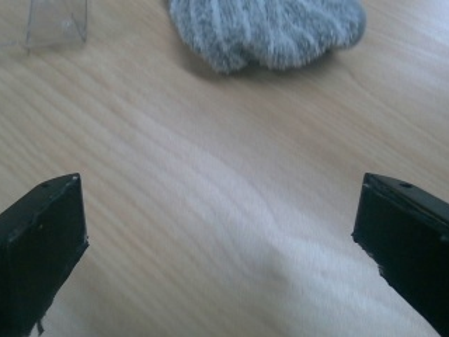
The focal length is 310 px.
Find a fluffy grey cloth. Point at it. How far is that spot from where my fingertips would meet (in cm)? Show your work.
Where the fingertips would meet: pixel (217, 186), depth ≈ 11.2 cm
Fluffy grey cloth: pixel (277, 32), depth ≈ 17.0 cm
Ahead = object depth − fingertip depth = 17.0 − 11.2 = 5.8 cm
Right of the fingertips ≈ 3.8 cm
Down from the fingertips ≈ -8.2 cm
Distance = √(ahead² + right² + down²) = √(5.8² + 3.8² + (-8.2)²) = 10.7 cm
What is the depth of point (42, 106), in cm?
19.2
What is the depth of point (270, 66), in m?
0.178
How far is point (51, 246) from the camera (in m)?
0.074
